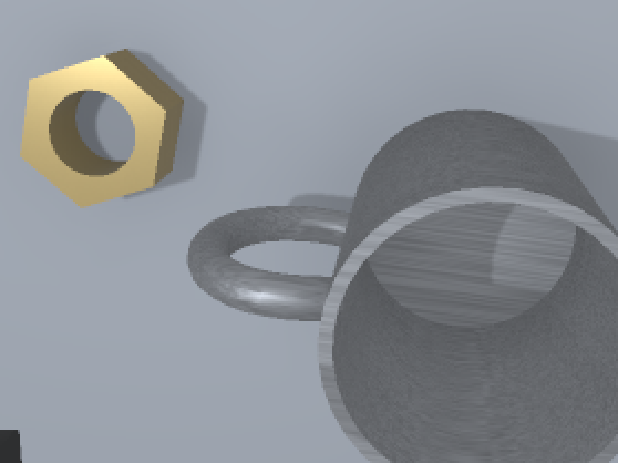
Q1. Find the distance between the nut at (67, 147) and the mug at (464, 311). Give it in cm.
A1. Around 12.8 cm

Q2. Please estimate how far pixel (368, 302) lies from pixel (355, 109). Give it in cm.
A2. Around 5.8 cm

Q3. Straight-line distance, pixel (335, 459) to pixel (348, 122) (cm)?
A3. Around 11.2 cm

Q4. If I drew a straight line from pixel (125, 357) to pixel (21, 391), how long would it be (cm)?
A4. Around 3.8 cm

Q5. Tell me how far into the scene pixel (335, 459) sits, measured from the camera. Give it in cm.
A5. Around 30.5 cm

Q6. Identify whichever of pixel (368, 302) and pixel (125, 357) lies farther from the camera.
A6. Pixel (125, 357)

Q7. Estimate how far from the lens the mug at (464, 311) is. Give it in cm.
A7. Around 28.0 cm

